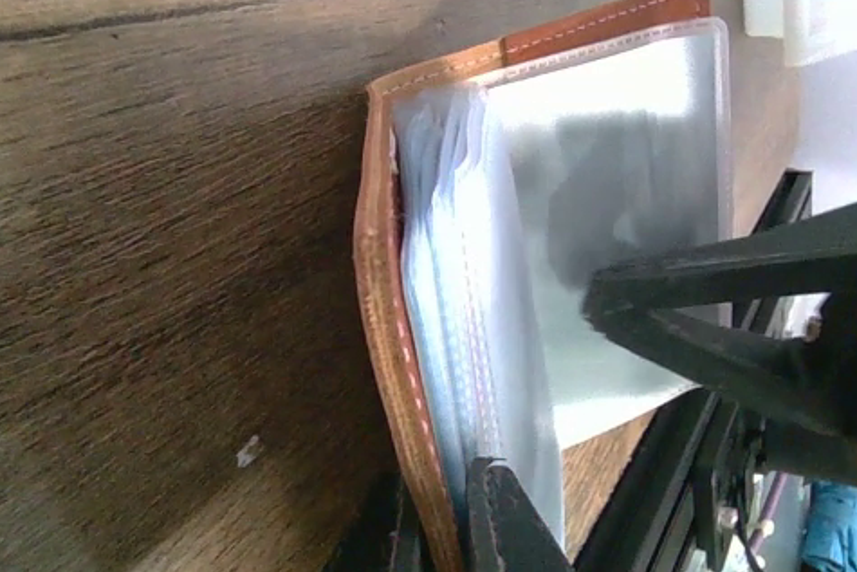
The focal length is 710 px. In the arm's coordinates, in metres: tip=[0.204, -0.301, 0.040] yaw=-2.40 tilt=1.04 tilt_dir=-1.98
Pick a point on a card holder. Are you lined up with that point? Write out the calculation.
Card holder: at (397, 284)
Where the gripper would land if lowered straight down: (273, 463)
Error right in the image: about -0.008 m (as if seen from straight overhead; perspective puts the point's pixel right of the landing spot)
Error up in the image: about 0.032 m
Image right, in the arm's axes = (cos(yaw), sin(yaw)) = (cos(-2.40), sin(-2.40)) = (-0.737, -0.675)
Image up, in the arm's axes = (-sin(yaw), cos(yaw)) = (0.675, -0.737)
Move = error right * image right + error up * image up = -0.008 * (-0.737, -0.675) + 0.032 * (0.675, -0.737) = (0.027, -0.018) m
New position = tip + move = (0.204, -0.301) + (0.027, -0.018) = (0.231, -0.319) m
Distance to move = sqrt(0.027^2 + (-0.018)^2) = 0.032 m
Lined up (within 0.02 m)? 0.032 >= 0.02, so no
